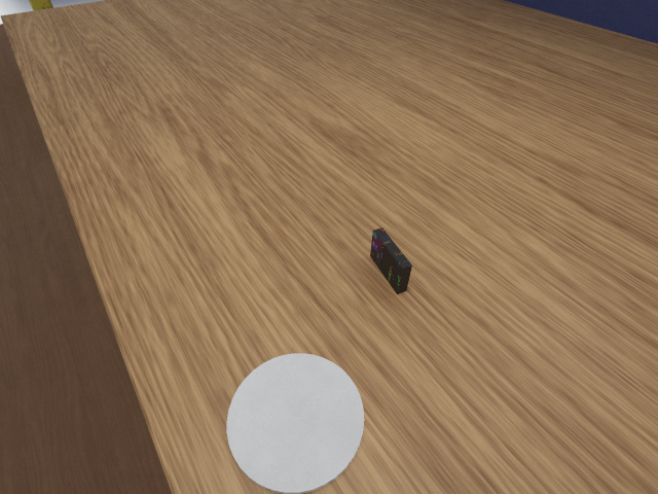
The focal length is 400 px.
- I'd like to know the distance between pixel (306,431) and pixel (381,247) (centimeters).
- 17 cm
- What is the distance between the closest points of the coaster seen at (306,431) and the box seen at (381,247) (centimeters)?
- 9 cm
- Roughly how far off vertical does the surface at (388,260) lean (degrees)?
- 1 deg
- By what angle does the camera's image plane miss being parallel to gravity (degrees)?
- 45 deg
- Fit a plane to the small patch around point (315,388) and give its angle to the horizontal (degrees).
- 0 deg
